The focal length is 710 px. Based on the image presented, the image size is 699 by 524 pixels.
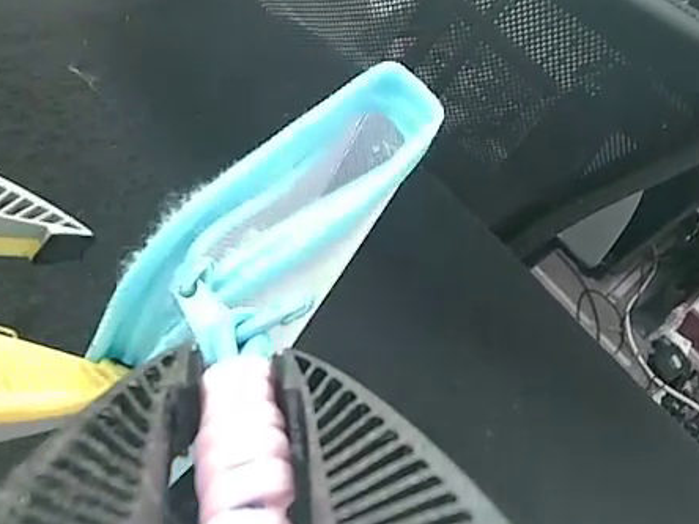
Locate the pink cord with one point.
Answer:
(241, 455)

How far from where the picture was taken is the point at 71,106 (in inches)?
16.85

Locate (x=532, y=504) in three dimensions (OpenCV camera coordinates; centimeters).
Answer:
(10.1, 13.5, 41.4)

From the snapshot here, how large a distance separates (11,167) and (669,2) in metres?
0.389

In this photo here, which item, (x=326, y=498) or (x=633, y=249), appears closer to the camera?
(x=326, y=498)

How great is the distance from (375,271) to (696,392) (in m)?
0.908

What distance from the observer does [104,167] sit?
412 millimetres

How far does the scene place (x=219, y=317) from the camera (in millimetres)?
145

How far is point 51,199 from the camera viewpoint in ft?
1.262

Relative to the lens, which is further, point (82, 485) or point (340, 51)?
point (340, 51)

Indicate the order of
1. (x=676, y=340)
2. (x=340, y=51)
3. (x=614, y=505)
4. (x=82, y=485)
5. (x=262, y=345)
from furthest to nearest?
(x=676, y=340)
(x=340, y=51)
(x=614, y=505)
(x=262, y=345)
(x=82, y=485)

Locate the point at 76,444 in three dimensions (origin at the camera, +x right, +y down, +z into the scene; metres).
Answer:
(-0.038, 0.025, 0.097)

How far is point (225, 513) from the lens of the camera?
106 mm

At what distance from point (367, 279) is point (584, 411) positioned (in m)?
0.161

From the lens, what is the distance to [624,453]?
46.5 cm

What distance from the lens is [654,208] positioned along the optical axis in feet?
4.105

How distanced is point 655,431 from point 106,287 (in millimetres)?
359

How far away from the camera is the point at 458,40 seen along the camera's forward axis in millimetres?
522
